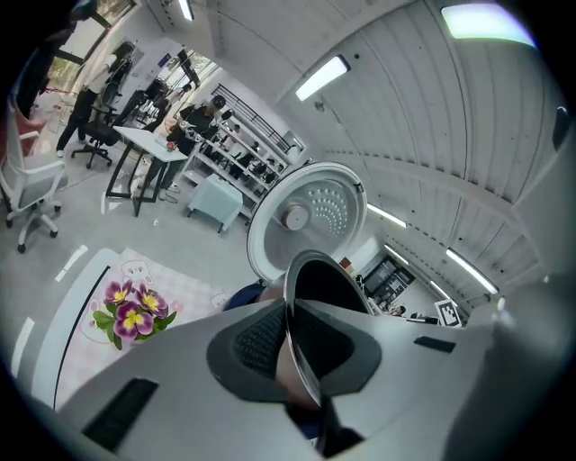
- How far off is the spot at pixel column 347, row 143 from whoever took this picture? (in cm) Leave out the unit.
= 246.5
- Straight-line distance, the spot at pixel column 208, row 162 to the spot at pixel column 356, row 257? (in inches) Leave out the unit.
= 212.5
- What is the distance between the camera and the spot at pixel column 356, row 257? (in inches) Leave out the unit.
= 183.4
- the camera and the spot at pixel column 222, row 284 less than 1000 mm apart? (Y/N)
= N.
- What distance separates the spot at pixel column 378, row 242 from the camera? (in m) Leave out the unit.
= 4.579
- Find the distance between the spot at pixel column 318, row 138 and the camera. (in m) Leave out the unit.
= 3.087
